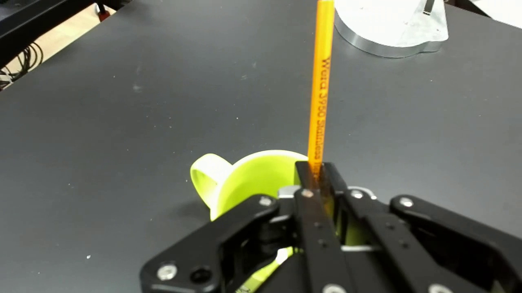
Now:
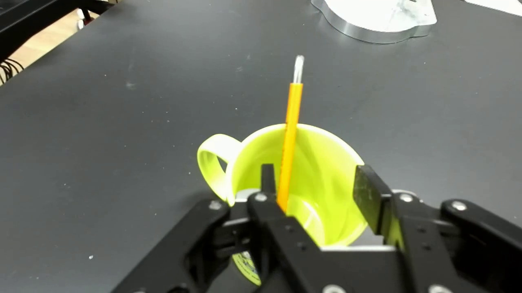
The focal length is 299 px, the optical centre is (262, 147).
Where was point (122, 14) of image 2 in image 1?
[135, 13]
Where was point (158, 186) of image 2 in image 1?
[156, 192]
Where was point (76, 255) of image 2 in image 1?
[74, 255]
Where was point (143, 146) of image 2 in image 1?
[144, 151]
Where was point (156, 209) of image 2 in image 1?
[152, 215]
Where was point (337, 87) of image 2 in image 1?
[340, 101]
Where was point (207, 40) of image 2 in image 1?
[215, 46]
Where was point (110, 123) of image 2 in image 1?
[115, 126]
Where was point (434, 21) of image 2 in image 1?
[446, 37]
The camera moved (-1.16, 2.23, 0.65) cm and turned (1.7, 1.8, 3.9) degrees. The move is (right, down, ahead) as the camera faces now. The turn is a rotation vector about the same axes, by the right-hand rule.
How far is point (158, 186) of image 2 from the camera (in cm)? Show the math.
Same point in image 1: (156, 192)
Lens distortion: small
With the camera's turn undone = (156, 192) rotated by (-1.7, -1.8, -3.9) degrees = (148, 209)
Disparity in y = 209 - 186 = 23 px
Pixels from centre = 209 - 147 = 62 px
Depth = (focal length * move down - pixels from centre * move ahead) / disparity = (299 * 2.23 - 62 * 0.65) / 23 = (666.77 - 40.3) / 23 = 626.47 / 23 = 27.2 cm
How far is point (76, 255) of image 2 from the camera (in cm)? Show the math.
Same point in image 1: (74, 255)
Lens distortion: small
With the camera's turn undone = (74, 255) rotated by (-1.7, -1.8, -3.9) degrees = (67, 281)
Disparity in y = 281 - 255 = 26 px
Pixels from centre = 281 - 147 = 134 px
Depth = (focal length * move down - pixels from centre * move ahead) / disparity = (299 * 2.23 - 134 * 0.65) / 26 = (666.77 - 87.1) / 26 = 579.67 / 26 = 22.3 cm
